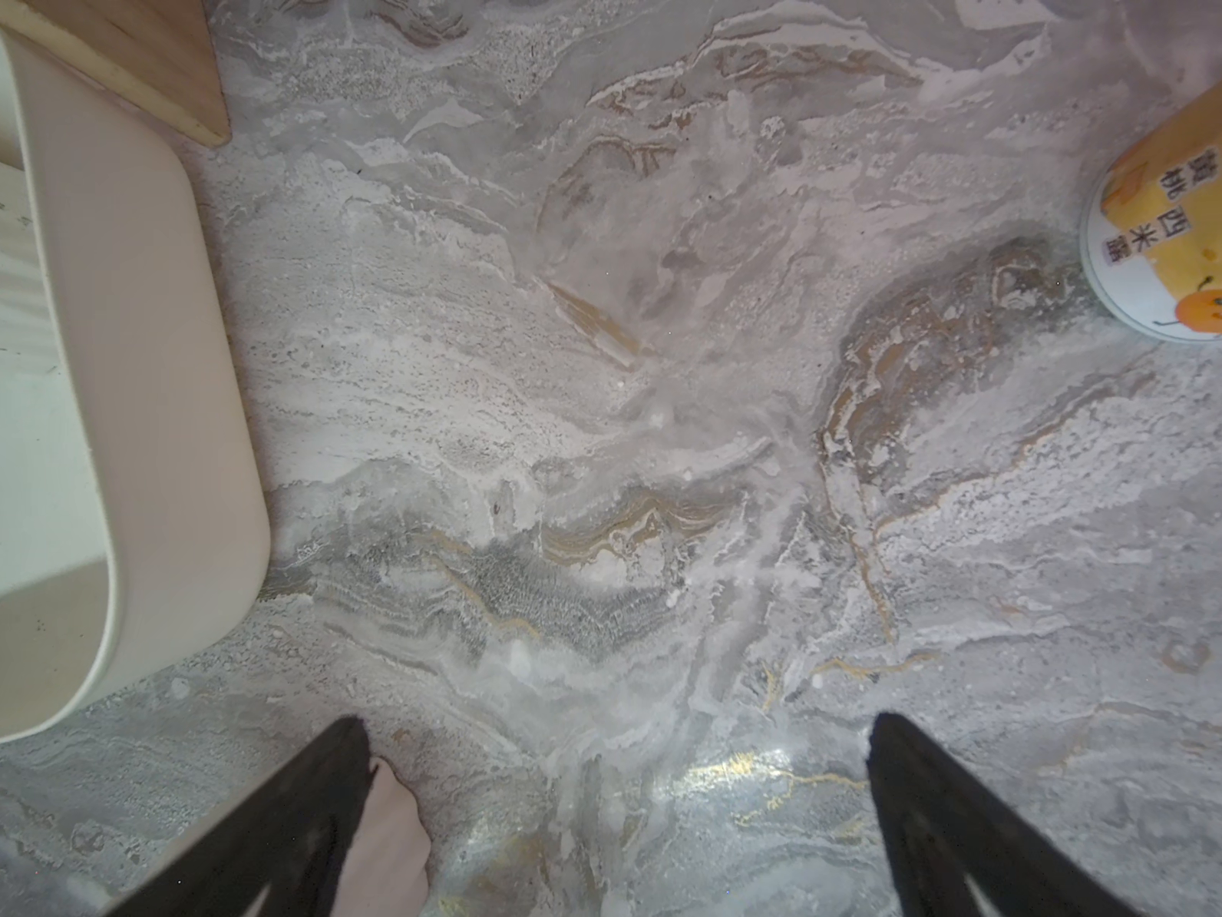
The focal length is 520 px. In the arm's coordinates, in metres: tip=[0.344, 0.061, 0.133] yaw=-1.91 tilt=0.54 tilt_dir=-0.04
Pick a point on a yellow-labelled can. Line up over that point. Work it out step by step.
Yellow-labelled can: at (1220, 230)
Going straight down, the gripper lands at: (665, 600)
Error right in the image ≈ 0.157 m
Error up in the image ≈ 0.113 m
Image right, in the arm's axes = (cos(yaw), sin(yaw)) = (cos(-1.91), sin(-1.91)) = (-0.333, -0.943)
Image up, in the arm's axes = (-sin(yaw), cos(yaw)) = (0.943, -0.333)
Move = error right × image right + error up × image up = 0.157 × (-0.333, -0.943) + 0.113 × (0.943, -0.333) = (0.054, -0.186) m
New position = tip + move = (0.344, 0.061) + (0.054, -0.186) = (0.398, -0.125) m
Distance to move = √(0.054² + (-0.186)²) = 0.194 m
Lined up to begin with (within 0.02 m)? 0.194 ≥ 0.02, so no
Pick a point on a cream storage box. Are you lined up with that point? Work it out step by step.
Cream storage box: at (139, 399)
Going straight down, the gripper lands at: (665, 600)
Error right in the image ≈ -0.189 m
Error up in the image ≈ 0.072 m
Image right, in the arm's axes = (cos(yaw), sin(yaw)) = (cos(-1.91), sin(-1.91)) = (-0.333, -0.943)
Image up, in the arm's axes = (-sin(yaw), cos(yaw)) = (0.943, -0.333)
Move = error right × image right + error up × image up = -0.189 × (-0.333, -0.943) + 0.072 × (0.943, -0.333) = (0.131, 0.154) m
New position = tip + move = (0.344, 0.061) + (0.131, 0.154) = (0.475, 0.215) m
Distance to move = √(0.131² + 0.154²) = 0.202 m
Lined up (within 0.02 m)? 0.202 ≥ 0.02, so no
